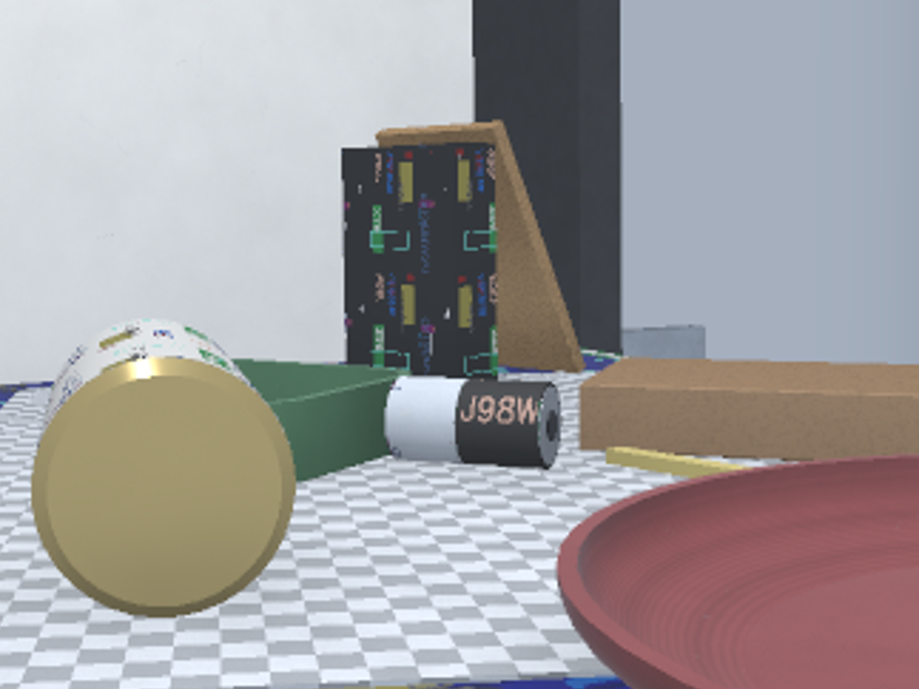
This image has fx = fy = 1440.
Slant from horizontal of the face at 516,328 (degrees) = 63
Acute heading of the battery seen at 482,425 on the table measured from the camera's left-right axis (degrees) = 19
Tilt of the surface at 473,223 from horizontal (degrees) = 90
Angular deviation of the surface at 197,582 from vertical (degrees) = 1
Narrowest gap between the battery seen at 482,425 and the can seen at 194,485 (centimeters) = 9
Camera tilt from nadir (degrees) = 84
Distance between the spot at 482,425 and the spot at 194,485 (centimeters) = 20
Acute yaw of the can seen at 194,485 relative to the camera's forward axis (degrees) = 14
